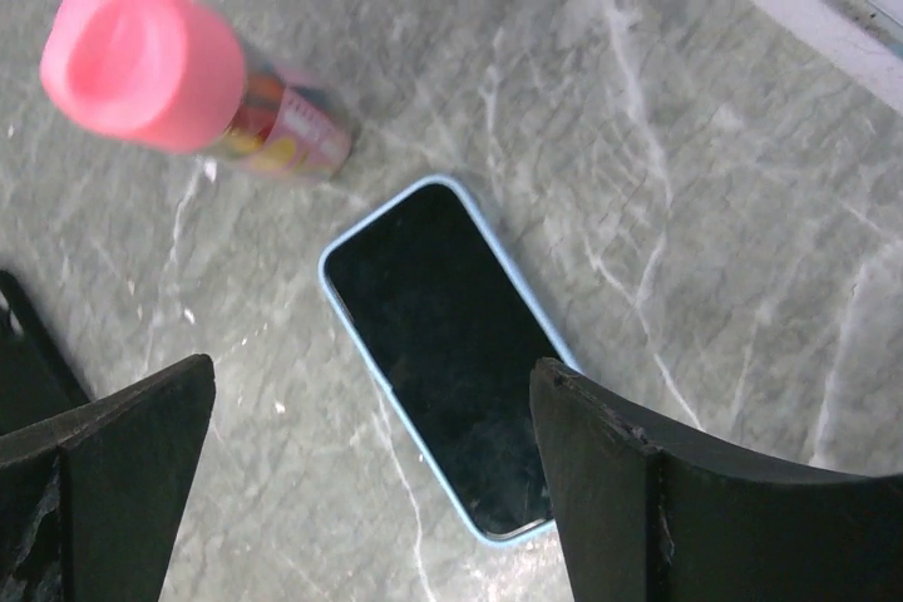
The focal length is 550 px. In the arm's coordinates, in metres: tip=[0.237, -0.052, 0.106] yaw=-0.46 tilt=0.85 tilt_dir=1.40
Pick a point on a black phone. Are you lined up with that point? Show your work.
Black phone: at (424, 285)
Spot straight below the gripper: (442, 329)
Error right in the picture ≈ -0.008 m
Error up in the picture ≈ 0.018 m
Picture right, in the arm's axes = (cos(yaw), sin(yaw)) = (cos(-0.46), sin(-0.46)) = (0.896, -0.444)
Picture up, in the arm's axes = (-sin(yaw), cos(yaw)) = (0.444, 0.896)
Move = error right * picture right + error up * picture up = -0.008 * (0.896, -0.444) + 0.018 * (0.444, 0.896) = (0.001, 0.020) m
Target = tip + move = (0.237, -0.052) + (0.001, 0.020) = (0.238, -0.032) m
Length of the move = sqrt(0.001^2 + 0.020^2) = 0.02002 m
Lined up (within 0.02 m)? 0.02002 >= 0.02, so no
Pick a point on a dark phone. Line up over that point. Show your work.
Dark phone: at (0, 363)
Spot straight below the gripper: (442, 329)
Error right in the picture ≈ -0.264 m
Error up in the picture ≈ -0.031 m
Picture right, in the arm's axes = (cos(yaw), sin(yaw)) = (cos(-0.46), sin(-0.46)) = (0.896, -0.444)
Picture up, in the arm's axes = (-sin(yaw), cos(yaw)) = (0.444, 0.896)
Move = error right * picture right + error up * picture up = -0.264 * (0.896, -0.444) + (-0.031) * (0.444, 0.896) = (-0.250, 0.089) m
Target = tip + move = (0.237, -0.052) + (-0.250, 0.089) = (-0.013, 0.037) m
Length of the move = sqrt((-0.250)^2 + 0.089^2) = 0.265 m
Lined up before the move (within 0.02 m)? 0.265 >= 0.02, so no
